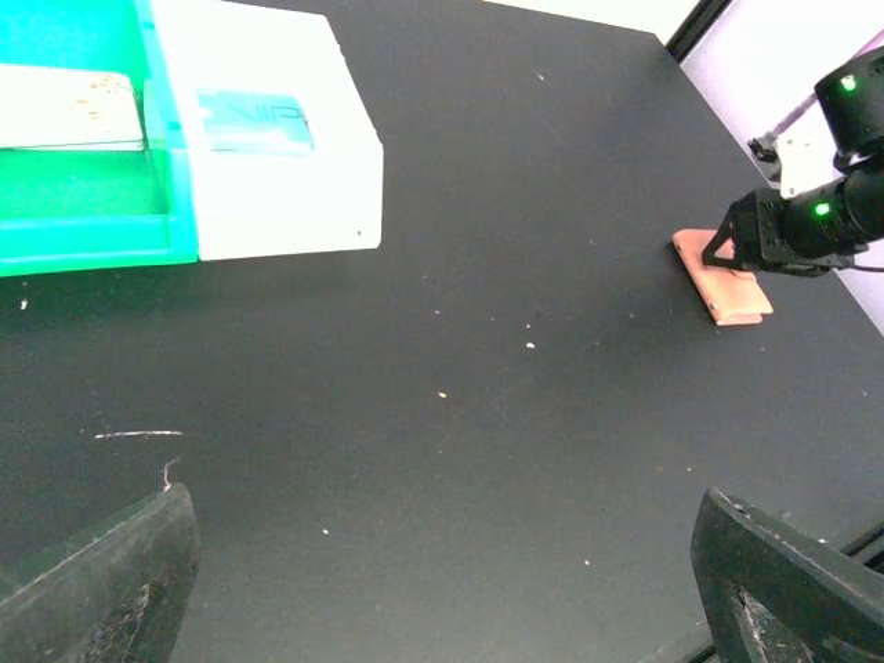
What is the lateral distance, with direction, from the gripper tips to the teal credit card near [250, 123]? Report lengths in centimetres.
Left: 15.4 cm
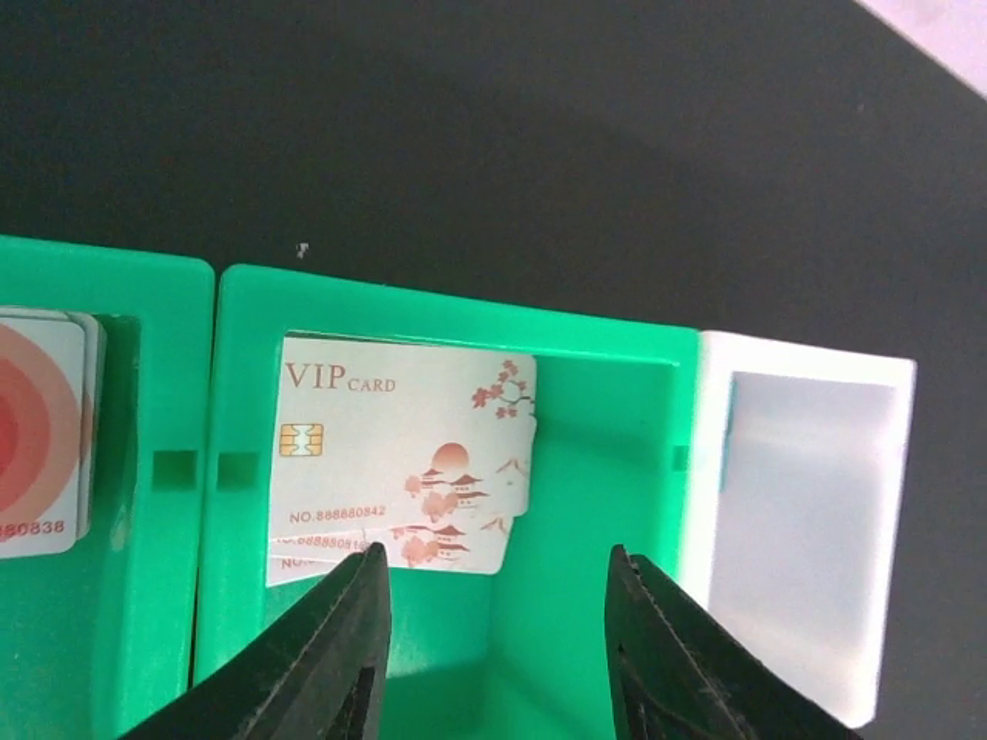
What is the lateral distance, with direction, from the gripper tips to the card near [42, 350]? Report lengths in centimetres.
Left: 10.0 cm
